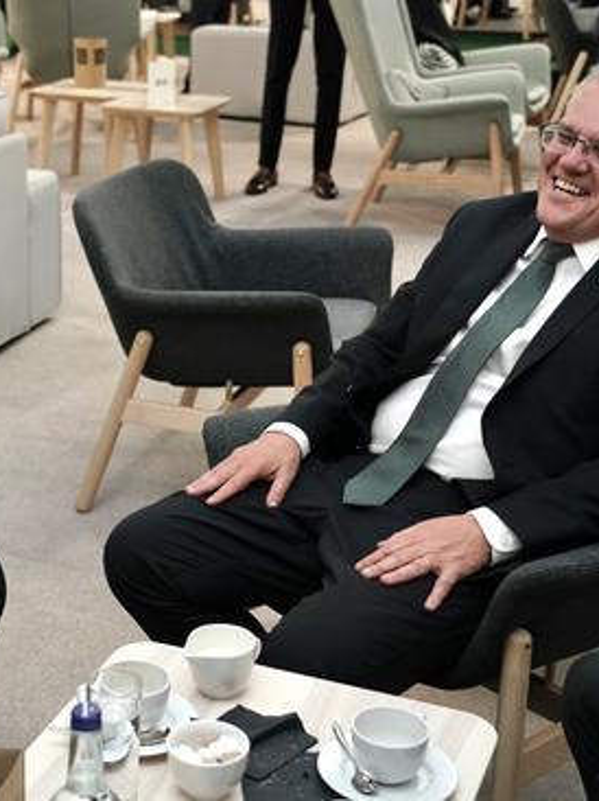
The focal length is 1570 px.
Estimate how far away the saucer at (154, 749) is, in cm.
206.0
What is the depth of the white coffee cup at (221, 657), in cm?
213.1
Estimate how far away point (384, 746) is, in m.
1.91
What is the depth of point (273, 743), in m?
2.03
